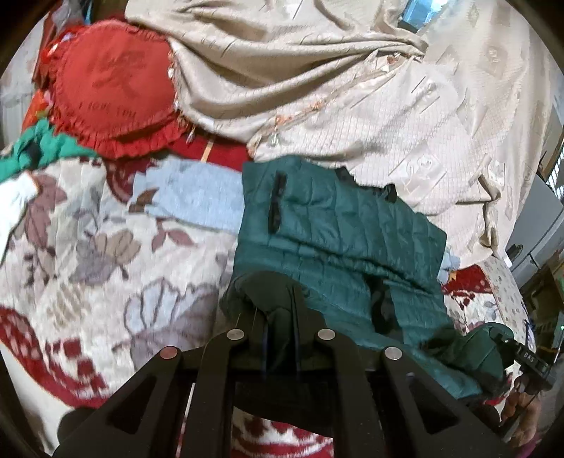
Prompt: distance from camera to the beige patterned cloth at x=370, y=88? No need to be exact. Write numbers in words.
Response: thirty-seven centimetres

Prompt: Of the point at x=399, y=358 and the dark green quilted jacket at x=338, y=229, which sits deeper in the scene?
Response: the dark green quilted jacket at x=338, y=229

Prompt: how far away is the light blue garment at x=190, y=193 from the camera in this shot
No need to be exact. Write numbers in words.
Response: thirty-four centimetres

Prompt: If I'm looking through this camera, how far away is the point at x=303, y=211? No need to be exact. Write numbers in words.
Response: thirty-four centimetres

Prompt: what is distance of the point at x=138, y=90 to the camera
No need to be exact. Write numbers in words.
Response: twenty-nine centimetres

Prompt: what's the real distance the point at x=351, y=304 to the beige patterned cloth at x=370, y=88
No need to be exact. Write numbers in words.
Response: forty-five centimetres

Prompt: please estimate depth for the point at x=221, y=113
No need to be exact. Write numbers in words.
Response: forty-one centimetres

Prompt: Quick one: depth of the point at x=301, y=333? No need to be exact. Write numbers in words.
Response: eight centimetres

